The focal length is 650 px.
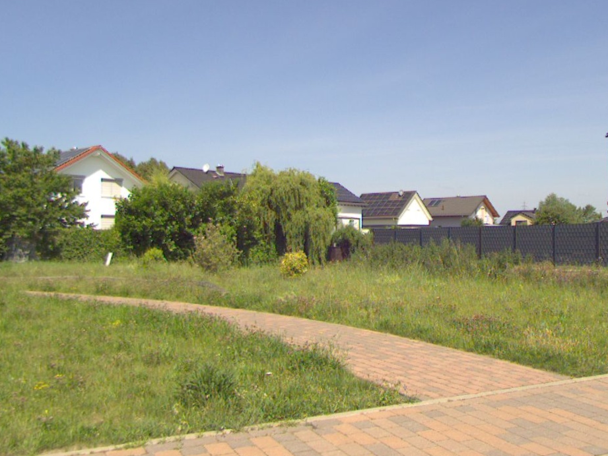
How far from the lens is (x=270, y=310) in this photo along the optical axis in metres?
11.7

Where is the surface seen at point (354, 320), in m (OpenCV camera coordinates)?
(0.79, 1.37, 10.01)

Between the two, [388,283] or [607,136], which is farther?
[607,136]

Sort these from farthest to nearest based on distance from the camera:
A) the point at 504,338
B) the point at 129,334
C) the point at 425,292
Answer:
1. the point at 425,292
2. the point at 129,334
3. the point at 504,338

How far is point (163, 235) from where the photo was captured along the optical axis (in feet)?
128

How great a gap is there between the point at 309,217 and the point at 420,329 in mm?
33809

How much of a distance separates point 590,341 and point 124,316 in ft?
22.2

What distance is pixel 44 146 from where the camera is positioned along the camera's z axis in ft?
124

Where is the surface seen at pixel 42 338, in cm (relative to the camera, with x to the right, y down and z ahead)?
(-330, 136, 862)

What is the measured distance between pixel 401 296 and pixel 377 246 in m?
28.3

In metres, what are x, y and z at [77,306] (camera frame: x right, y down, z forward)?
(-4.00, 1.34, 12.01)

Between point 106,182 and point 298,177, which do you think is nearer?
point 298,177

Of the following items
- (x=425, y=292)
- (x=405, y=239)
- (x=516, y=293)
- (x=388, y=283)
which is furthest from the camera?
(x=405, y=239)

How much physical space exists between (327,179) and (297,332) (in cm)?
3880

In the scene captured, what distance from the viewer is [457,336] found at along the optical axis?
26.9 ft

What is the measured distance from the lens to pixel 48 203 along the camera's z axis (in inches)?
1461

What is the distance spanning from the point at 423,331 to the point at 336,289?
18.1 feet

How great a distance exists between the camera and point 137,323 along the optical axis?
9.79m

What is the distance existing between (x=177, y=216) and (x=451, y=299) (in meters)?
29.6

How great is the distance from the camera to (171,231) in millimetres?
39840

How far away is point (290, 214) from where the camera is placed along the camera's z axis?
4360 centimetres

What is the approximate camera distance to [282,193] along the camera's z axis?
4337cm

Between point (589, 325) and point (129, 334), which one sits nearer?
point (129, 334)
